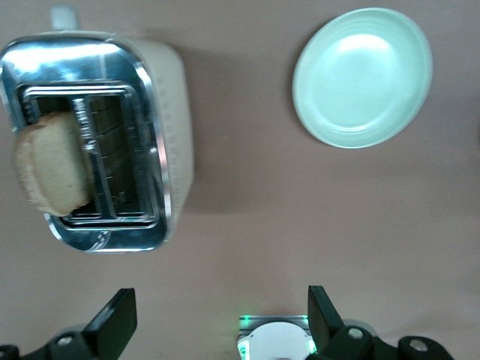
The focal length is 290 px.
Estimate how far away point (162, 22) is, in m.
0.415
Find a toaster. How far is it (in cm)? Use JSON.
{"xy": [122, 85], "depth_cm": 27.7}
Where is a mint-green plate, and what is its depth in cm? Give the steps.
Location: (362, 76)
Opposite edges: (293, 78), (430, 78)
Span in pixels = 430 - 293 = 137 px
Real span ~ 20.4 cm
Depth = focal length * real span / span in pixels = 290 * 20.4 / 137 = 43.2 cm
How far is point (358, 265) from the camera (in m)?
0.598
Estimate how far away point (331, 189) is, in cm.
52.7
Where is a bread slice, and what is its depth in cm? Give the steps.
Location: (52, 164)
Opposite edges: (39, 121), (68, 214)
Span in pixels = sqrt((68 - 39)**2 + (214 - 121)**2) = 97 px
Real span ~ 9.9 cm
Depth = focal length * real span / span in pixels = 290 * 9.9 / 97 = 29.6 cm
